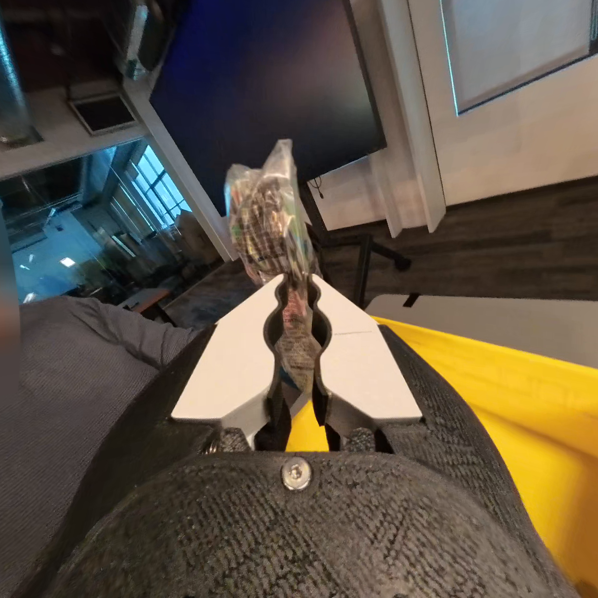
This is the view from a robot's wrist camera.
Depth to point (9, 496), please. Measure in meters. 0.25
What depth does the camera see point (38, 125) at (meters)? 3.21
Does point (473, 92) lie farther from the camera than point (445, 383)? Yes or no? Yes
how far away is point (489, 303) from the camera in this shot
Measure in meters. 0.43
Which sits in front relative to the camera, point (3, 173) or point (123, 274)? point (3, 173)
Give me the direct distance from point (3, 173) to point (38, 125). Measure in meters. 0.78
